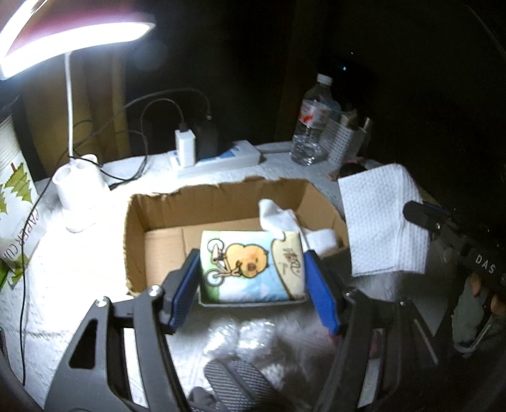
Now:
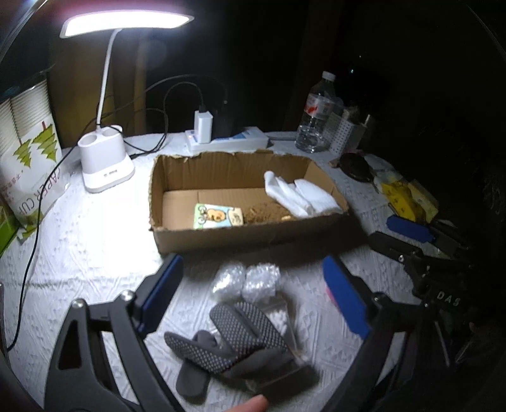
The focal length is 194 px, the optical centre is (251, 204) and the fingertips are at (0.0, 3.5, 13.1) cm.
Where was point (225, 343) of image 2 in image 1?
[221, 404]
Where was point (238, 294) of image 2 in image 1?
[232, 354]
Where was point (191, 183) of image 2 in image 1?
[174, 219]
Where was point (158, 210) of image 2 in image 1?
[139, 258]
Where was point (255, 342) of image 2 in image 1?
[251, 404]
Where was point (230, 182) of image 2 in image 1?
[217, 215]
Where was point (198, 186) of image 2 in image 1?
[182, 222]
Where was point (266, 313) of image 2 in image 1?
[263, 369]
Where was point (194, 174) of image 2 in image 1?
[176, 210]
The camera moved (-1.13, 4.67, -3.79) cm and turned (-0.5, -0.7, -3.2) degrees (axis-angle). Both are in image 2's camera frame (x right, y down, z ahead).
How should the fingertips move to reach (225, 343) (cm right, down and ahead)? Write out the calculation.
In image 1: (221, 404)
Lens distortion: too large to triangulate
Depth by eye ≈ 13.8 cm
Right of the camera ≈ -2.2 cm
Down from the camera ≈ 12.3 cm
Offset = (right, down, depth) - fingertips = (-2.2, 12.3, 13.8) - (0.0, 3.5, 13.1) = (-2.2, 8.8, 0.7) cm
Would closing now pinch that exact spot? no
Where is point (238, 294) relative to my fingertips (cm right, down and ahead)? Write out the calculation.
In image 1: (232, 354)
Lens distortion: too large to triangulate
Depth by eye ≈ 18.2 cm
Right of the camera ≈ -1.3 cm
Down from the camera ≈ 9.2 cm
Offset = (right, down, depth) - fingertips = (-1.3, 9.2, 18.2) - (0.0, 3.5, 13.1) = (-1.3, 5.7, 5.1) cm
Would closing now pinch that exact spot? no
